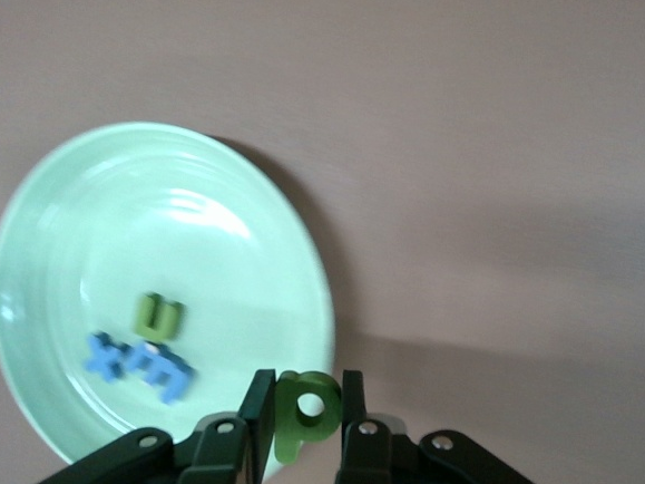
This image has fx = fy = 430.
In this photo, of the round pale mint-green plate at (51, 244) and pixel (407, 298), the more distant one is the round pale mint-green plate at (51, 244).
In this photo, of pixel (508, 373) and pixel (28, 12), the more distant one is pixel (28, 12).
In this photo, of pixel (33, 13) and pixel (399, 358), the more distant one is pixel (33, 13).
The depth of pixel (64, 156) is 9.1 in.
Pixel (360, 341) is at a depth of 8.7 in.
